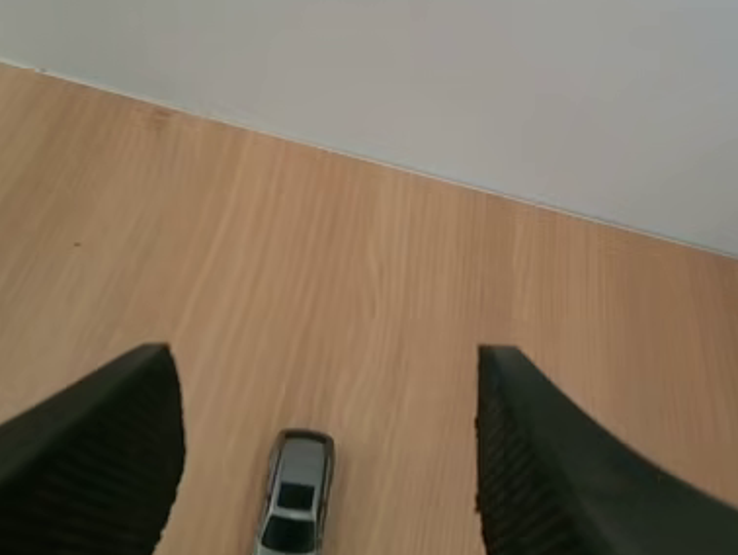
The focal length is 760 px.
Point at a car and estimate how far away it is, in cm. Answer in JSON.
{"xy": [286, 554], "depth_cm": 28.7}
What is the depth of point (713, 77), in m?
0.376
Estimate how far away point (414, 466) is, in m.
0.337
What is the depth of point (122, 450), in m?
0.105
